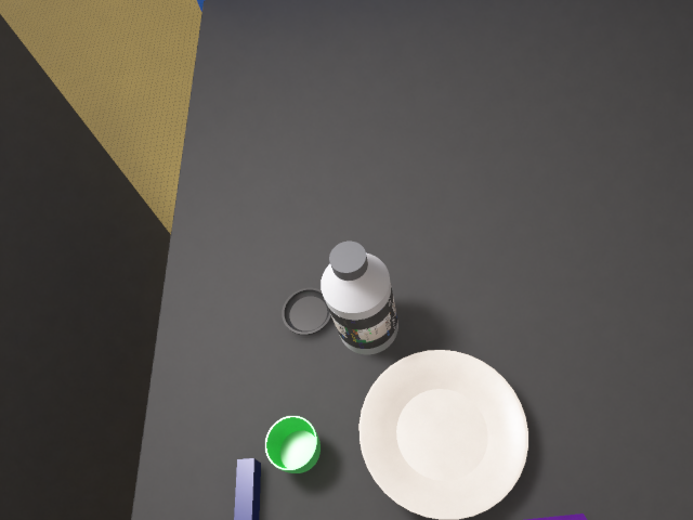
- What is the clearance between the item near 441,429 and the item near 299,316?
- 8.2 cm
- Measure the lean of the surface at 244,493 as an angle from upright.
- 90°
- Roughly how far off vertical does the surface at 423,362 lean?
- 59°
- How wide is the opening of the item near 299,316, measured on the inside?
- 4.8 cm
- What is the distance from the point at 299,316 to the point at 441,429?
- 18.2 cm
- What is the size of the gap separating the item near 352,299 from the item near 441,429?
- 2.5 cm
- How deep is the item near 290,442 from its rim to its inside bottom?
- 3.2 cm
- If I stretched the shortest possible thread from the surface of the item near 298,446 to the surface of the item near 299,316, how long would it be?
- 9.2 cm
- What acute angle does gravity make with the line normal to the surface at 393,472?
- 31°
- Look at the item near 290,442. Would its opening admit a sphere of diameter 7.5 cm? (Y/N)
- N
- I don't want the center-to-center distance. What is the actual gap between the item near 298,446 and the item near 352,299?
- 8.4 cm
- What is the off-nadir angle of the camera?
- 33°
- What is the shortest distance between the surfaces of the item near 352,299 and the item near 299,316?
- 0.8 cm
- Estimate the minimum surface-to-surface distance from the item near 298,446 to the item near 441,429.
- 3.5 cm
